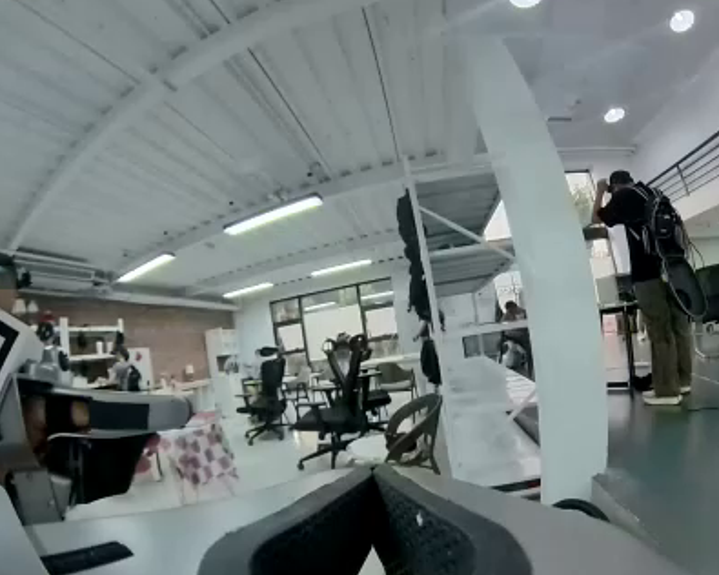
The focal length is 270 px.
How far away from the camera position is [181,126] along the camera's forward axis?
190.7cm

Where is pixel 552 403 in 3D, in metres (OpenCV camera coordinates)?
(0.795, 0.451, 0.911)

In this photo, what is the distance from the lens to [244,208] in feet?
10.901

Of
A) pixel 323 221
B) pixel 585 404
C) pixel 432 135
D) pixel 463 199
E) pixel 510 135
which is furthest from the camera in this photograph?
pixel 323 221

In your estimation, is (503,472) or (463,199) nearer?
(503,472)

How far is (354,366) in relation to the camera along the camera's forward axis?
2219mm

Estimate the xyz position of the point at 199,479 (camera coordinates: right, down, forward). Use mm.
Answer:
(-1015, 1141, 1305)

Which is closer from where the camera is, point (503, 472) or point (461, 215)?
point (503, 472)

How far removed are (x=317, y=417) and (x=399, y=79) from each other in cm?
266.4

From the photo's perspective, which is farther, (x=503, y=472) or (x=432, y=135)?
(x=432, y=135)

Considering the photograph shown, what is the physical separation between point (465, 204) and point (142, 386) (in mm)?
5137

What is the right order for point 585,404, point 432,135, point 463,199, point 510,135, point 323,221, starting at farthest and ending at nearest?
1. point 323,221
2. point 432,135
3. point 463,199
4. point 510,135
5. point 585,404

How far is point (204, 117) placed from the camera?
1903 mm

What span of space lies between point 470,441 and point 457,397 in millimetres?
528

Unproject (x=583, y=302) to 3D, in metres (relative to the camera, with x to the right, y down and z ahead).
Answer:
(0.905, 0.032, 0.925)

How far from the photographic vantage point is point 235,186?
286.8 centimetres

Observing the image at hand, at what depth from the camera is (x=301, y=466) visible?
2.020m

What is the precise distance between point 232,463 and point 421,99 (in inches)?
119.23

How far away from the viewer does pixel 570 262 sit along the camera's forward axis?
964 mm

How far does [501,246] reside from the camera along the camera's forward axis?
1.283 m

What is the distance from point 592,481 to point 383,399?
194.4 centimetres

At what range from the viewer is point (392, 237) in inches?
186.47

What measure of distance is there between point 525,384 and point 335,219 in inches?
131.81
